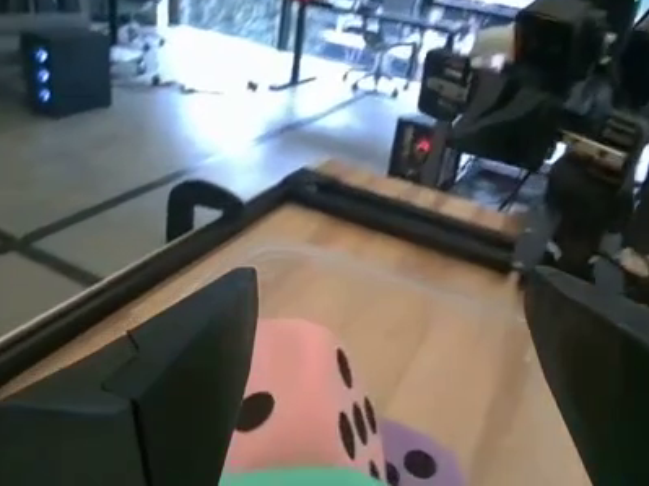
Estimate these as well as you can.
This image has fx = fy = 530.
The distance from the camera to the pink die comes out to 0.180 metres.
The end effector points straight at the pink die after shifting 0.026 metres left and 0.080 metres down.
